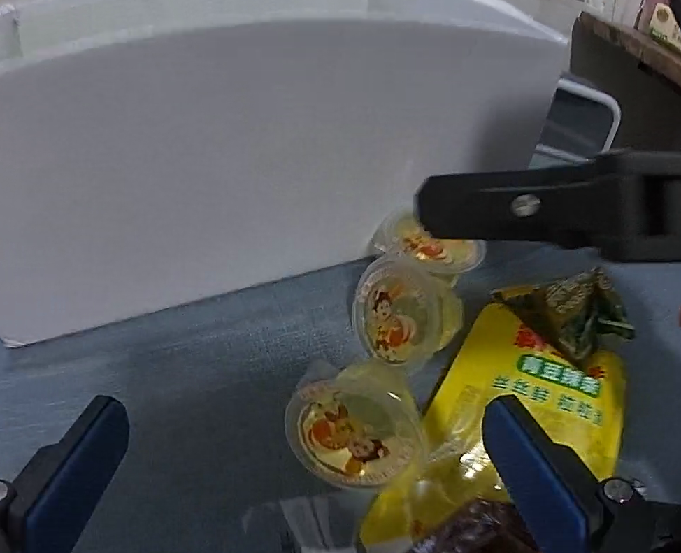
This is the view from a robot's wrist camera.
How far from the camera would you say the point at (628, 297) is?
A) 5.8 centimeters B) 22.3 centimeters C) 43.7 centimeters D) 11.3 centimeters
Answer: B
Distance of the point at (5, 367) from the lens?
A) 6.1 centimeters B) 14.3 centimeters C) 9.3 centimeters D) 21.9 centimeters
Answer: B
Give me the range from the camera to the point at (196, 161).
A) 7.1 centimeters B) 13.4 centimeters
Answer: B
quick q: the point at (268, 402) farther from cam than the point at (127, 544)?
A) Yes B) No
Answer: A
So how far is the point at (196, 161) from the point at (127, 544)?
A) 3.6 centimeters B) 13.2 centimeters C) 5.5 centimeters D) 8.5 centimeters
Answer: B
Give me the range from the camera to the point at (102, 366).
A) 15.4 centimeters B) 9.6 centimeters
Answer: A
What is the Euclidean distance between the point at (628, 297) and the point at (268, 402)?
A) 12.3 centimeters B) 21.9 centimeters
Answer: B
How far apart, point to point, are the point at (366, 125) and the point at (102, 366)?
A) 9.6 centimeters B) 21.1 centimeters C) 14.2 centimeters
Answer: C
